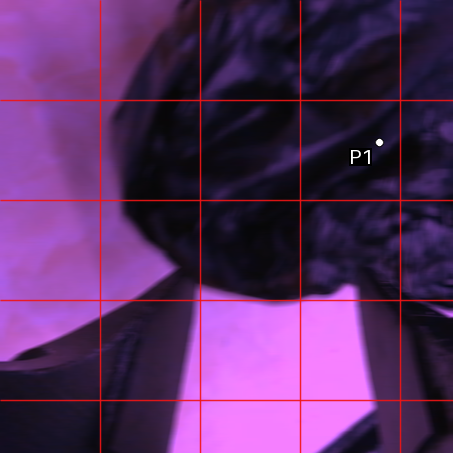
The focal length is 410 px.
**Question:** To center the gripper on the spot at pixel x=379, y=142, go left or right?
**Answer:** right

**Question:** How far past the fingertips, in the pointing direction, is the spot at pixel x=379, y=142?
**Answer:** 3.5 centimetres

